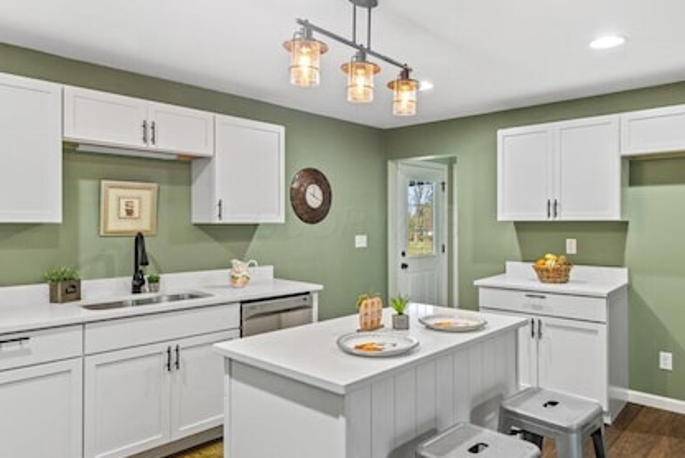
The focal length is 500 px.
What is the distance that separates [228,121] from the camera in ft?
12.1

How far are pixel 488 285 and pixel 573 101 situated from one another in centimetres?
171

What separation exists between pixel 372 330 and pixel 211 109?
2477 mm

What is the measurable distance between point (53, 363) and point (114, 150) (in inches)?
54.9

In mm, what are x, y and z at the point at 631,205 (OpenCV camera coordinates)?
(2253, -187, 3846)

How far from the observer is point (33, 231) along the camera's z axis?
305 centimetres

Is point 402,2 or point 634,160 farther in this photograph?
point 634,160

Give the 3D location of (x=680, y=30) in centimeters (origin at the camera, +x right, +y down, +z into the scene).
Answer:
(183, -107, 265)

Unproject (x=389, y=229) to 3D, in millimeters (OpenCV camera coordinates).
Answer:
(512, 6, 5422)

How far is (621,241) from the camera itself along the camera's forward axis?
3.92m

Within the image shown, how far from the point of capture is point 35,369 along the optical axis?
251cm

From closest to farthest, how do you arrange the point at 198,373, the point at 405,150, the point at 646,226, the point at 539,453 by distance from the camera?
the point at 539,453 < the point at 198,373 < the point at 646,226 < the point at 405,150

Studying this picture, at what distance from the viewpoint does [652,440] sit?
322 cm

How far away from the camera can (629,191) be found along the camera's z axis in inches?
151

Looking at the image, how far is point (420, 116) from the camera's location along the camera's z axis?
4871 mm

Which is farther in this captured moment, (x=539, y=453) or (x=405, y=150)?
(x=405, y=150)

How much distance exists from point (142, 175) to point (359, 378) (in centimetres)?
259

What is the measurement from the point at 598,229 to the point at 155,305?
3.39 metres

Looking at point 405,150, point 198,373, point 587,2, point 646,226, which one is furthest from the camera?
point 405,150

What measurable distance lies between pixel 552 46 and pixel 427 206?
300 centimetres

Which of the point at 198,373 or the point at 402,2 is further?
the point at 198,373

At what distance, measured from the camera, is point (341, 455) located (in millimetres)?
1599

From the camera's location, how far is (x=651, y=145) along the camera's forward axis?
3.51 metres
